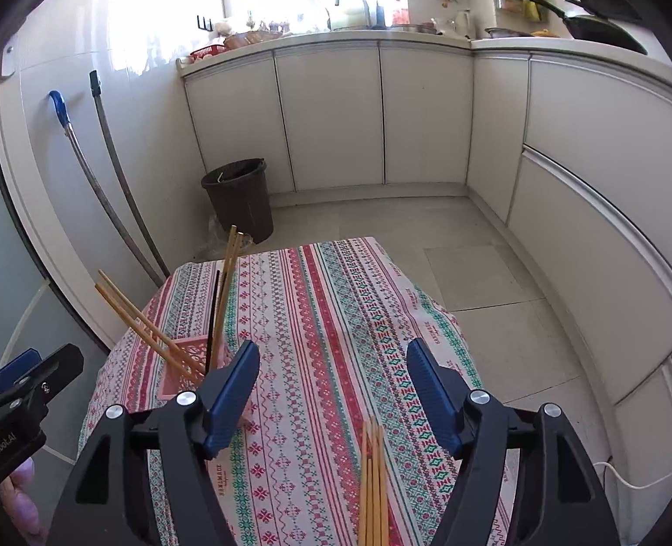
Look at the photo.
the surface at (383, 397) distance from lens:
0.290 m.
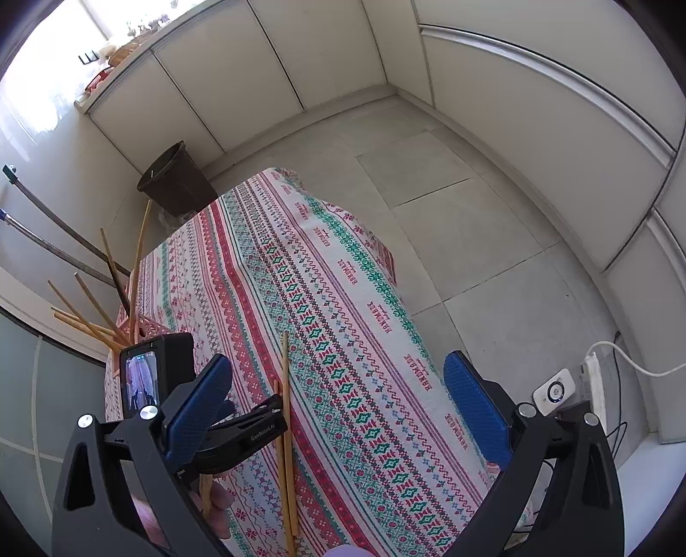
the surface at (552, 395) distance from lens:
0.333 m.
